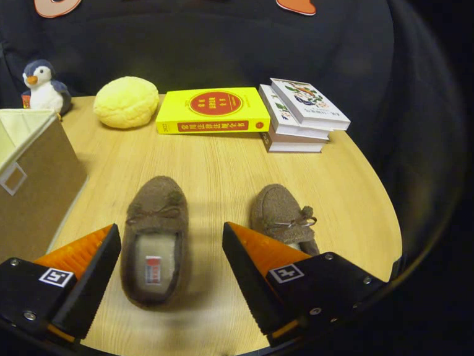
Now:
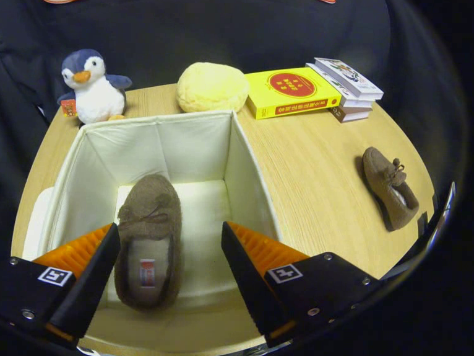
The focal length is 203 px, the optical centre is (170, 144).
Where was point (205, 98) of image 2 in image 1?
[102, 106]
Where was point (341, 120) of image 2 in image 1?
[268, 148]
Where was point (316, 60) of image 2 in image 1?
[272, 81]
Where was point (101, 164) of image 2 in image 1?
[7, 139]
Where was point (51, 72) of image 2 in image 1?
hidden
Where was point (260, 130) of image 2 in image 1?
[154, 144]
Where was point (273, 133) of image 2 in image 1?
[164, 149]
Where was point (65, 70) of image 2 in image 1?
[24, 73]
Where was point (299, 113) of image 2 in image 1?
[212, 134]
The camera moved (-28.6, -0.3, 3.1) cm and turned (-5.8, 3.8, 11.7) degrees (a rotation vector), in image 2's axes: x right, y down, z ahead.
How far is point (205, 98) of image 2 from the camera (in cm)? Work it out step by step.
Same point in image 1: (102, 106)
Lens distortion: too large to triangulate
Depth ≈ 40.3 cm
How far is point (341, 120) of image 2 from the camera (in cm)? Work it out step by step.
Same point in image 1: (268, 148)
Lens distortion: too large to triangulate
Depth ≈ 41.7 cm
